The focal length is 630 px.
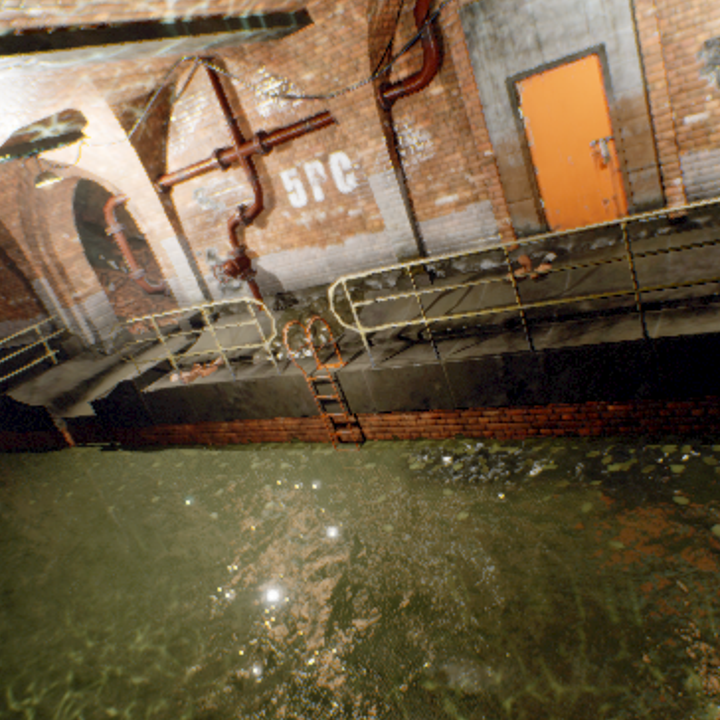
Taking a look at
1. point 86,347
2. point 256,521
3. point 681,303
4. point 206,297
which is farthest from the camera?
point 86,347

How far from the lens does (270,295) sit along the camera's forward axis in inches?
476

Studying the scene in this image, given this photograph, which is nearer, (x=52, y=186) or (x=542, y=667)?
(x=542, y=667)

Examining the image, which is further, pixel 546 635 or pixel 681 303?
pixel 546 635

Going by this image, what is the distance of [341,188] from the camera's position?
33.8ft

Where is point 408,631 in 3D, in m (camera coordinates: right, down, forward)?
(0.81, 4.49, 10.31)

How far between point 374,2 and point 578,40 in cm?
252

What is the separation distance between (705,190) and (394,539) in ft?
21.3

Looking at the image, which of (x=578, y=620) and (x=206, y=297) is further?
(x=206, y=297)

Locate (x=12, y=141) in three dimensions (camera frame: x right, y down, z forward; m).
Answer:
(-5.25, -3.30, 9.81)

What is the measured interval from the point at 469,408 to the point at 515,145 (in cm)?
360

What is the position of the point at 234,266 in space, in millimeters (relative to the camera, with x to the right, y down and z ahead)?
(-2276, -1702, 11644)

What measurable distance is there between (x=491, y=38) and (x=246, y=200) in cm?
510

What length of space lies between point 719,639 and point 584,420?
11.3 ft

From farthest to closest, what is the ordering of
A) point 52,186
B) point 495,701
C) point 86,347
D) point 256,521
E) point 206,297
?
1. point 86,347
2. point 52,186
3. point 206,297
4. point 256,521
5. point 495,701

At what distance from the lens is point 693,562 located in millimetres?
7599

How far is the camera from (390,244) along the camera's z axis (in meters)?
10.3

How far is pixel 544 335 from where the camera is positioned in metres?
7.67

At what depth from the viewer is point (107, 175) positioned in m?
12.0

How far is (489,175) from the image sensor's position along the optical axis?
8.81 m

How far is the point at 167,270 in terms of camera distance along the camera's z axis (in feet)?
43.0

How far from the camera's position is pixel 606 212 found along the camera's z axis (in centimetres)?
836

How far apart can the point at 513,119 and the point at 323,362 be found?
430cm
